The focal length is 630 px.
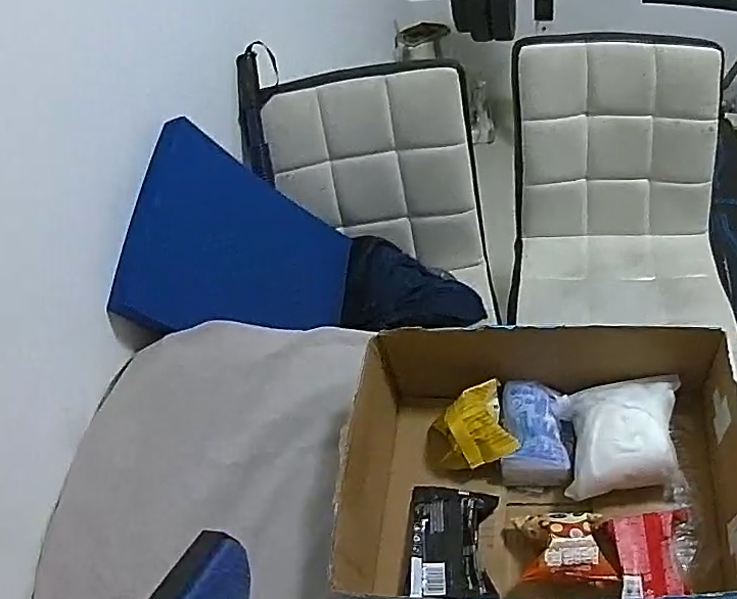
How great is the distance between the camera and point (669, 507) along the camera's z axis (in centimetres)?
50.4

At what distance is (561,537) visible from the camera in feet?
1.536

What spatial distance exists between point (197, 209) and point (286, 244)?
0.604 feet

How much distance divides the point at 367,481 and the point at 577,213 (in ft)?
2.732

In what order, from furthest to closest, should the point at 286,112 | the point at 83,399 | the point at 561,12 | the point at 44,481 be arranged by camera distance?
the point at 561,12 > the point at 286,112 > the point at 83,399 > the point at 44,481

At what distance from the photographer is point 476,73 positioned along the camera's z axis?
209.6cm

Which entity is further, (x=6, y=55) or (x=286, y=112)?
(x=286, y=112)

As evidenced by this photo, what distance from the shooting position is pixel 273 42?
3.802 ft

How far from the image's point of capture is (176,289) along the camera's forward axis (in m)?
0.818

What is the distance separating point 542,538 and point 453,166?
29.77 inches

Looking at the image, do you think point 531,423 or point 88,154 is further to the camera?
point 88,154

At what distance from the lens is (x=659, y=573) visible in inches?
17.16

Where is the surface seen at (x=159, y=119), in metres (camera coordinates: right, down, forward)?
(-0.307, -0.259, 0.851)

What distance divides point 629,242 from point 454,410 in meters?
0.777

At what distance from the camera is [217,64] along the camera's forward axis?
98.1cm

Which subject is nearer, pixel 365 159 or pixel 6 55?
pixel 6 55

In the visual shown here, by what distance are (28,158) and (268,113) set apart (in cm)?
51.8

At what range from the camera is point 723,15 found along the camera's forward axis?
1.749m

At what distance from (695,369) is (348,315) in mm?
653

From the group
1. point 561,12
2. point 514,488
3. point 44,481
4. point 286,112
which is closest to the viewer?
point 514,488

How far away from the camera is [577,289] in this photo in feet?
3.702

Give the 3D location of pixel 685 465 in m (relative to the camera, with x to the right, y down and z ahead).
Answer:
(0.295, 0.156, 0.525)

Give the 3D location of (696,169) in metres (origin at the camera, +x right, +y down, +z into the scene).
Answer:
(0.613, -0.263, 1.072)
